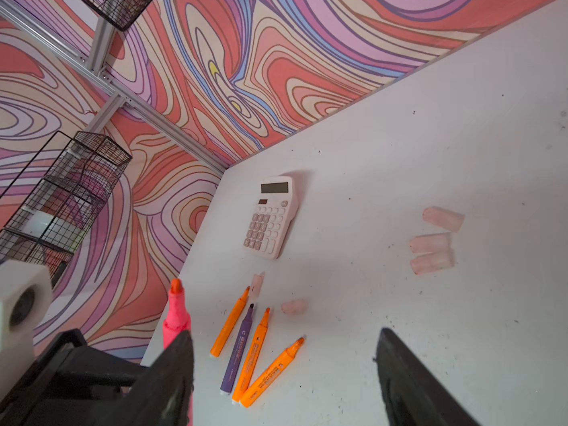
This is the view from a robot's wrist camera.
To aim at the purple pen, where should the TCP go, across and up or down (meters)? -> 0.058 metres left and 0.308 metres down.
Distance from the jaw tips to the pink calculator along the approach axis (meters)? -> Roughly 0.382 metres ahead of the tips.
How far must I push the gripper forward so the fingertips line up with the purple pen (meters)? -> Looks like 0.207 metres.
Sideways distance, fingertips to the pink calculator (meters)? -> Maybe 0.013 metres left.
